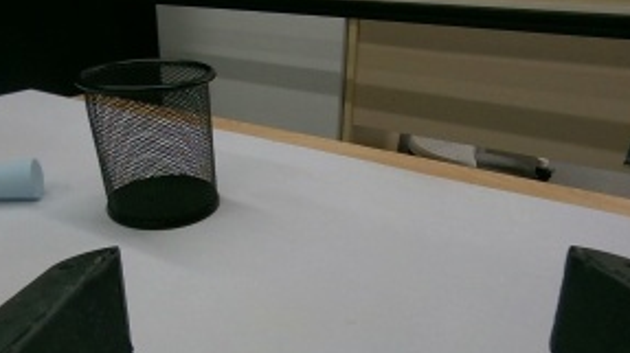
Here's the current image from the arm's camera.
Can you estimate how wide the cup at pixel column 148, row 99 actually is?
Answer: About 75 millimeters
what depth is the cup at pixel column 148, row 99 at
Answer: About 286 millimeters
